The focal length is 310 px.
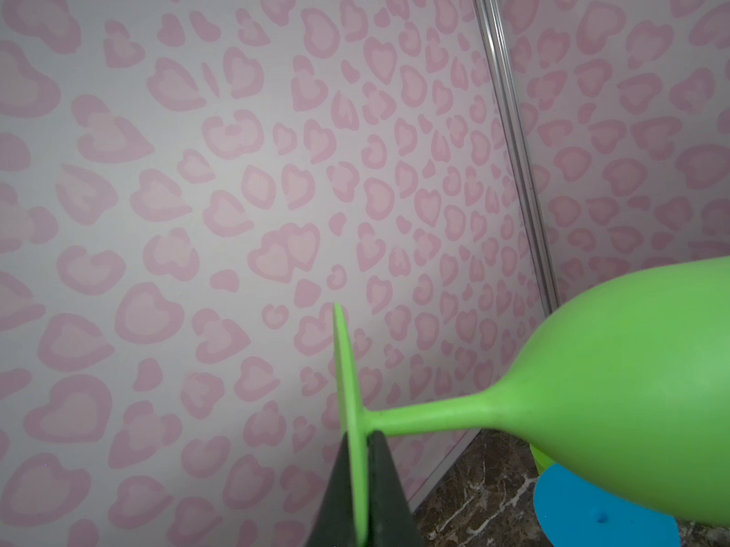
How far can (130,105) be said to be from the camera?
36.7 centimetres

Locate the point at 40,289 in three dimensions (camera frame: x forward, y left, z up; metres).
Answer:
(0.327, 0.352, -0.016)

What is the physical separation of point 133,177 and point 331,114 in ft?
0.982

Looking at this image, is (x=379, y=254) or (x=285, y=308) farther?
(x=379, y=254)

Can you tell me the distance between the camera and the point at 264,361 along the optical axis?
0.456m

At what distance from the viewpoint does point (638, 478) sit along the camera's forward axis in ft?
0.286

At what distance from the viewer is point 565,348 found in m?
0.100

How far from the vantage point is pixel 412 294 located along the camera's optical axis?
0.603 metres

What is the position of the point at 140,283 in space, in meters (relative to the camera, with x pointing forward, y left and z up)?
(0.375, 0.278, -0.011)

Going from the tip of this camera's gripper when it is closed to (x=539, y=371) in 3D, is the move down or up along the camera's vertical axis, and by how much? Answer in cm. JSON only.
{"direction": "up", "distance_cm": 2.1}

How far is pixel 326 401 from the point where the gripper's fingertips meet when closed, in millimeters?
446

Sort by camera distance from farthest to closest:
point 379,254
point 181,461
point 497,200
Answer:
point 497,200 → point 379,254 → point 181,461

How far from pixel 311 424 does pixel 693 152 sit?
0.790 meters

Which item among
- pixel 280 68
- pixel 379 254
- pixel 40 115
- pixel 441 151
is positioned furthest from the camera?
pixel 441 151

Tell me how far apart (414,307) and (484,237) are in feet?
0.823

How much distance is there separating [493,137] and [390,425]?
0.767 meters

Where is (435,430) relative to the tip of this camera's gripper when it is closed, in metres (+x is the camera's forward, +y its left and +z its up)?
(0.004, -0.025, 0.004)

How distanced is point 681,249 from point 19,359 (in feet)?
3.413

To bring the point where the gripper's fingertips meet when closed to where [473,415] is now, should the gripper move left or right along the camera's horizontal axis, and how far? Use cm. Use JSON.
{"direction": "right", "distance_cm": 3.7}

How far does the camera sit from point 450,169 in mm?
650

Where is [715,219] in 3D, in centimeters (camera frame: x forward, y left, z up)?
(55.8, -63.1, 9.1)

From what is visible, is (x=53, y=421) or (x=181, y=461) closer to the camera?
(x=53, y=421)

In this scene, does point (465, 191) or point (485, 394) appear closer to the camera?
point (485, 394)

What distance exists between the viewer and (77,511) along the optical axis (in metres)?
0.343

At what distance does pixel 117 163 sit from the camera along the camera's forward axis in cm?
36.1

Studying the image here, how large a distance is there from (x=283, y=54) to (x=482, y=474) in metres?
0.757

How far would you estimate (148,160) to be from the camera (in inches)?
14.87
